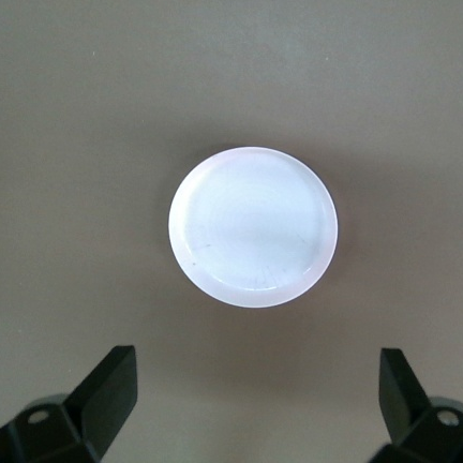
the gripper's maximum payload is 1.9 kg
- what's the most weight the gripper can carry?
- the gripper can carry up to 1.9 kg.
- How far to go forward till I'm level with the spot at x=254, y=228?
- approximately 30.7 cm
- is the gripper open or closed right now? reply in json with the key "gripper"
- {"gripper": "open"}
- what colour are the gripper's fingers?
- black
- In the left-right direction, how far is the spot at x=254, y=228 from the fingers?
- 2.6 cm left
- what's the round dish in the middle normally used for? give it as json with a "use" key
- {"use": "holding or serving food"}
